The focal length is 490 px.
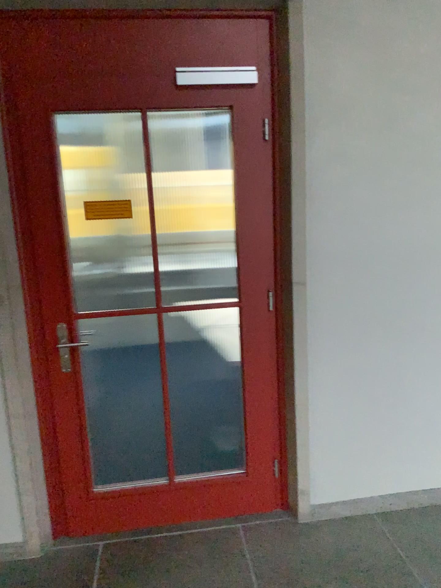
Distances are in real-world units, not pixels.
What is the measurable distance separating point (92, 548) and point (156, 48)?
2.27 metres

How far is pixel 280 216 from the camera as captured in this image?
2188mm

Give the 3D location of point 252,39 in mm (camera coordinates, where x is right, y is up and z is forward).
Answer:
(143, 1075, 2111)

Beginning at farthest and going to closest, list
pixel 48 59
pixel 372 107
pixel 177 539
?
1. pixel 177 539
2. pixel 372 107
3. pixel 48 59

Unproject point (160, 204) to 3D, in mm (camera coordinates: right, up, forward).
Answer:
(-261, 369, 2170)

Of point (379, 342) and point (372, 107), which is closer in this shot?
point (372, 107)

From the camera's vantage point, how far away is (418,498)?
98.4 inches

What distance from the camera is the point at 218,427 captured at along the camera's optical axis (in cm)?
238

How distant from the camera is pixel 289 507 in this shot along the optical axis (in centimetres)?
245

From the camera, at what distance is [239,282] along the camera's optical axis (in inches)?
89.3

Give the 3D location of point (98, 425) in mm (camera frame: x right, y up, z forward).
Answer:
(-573, -652, 2316)

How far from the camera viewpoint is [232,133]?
215 cm

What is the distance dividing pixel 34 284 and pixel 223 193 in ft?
3.05

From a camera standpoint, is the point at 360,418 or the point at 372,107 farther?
the point at 360,418

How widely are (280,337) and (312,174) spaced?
769 millimetres

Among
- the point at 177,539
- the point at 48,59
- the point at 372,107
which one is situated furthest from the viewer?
the point at 177,539

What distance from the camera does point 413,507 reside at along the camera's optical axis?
2.47 meters

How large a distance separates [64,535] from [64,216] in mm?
1541

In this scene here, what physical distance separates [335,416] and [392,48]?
1700mm

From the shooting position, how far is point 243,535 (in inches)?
91.9

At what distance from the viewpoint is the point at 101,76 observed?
204 centimetres

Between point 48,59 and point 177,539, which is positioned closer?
point 48,59

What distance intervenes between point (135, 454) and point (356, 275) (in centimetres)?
136
